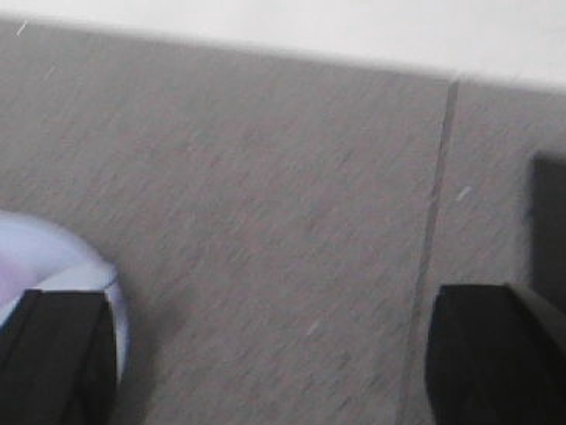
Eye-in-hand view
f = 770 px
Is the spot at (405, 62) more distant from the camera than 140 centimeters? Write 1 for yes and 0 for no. 0
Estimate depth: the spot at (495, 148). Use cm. 56.2 centimeters
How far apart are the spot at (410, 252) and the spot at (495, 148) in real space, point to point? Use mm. 135 millimeters
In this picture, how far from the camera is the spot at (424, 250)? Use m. 0.479 meters
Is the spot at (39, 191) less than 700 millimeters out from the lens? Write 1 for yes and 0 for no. 1
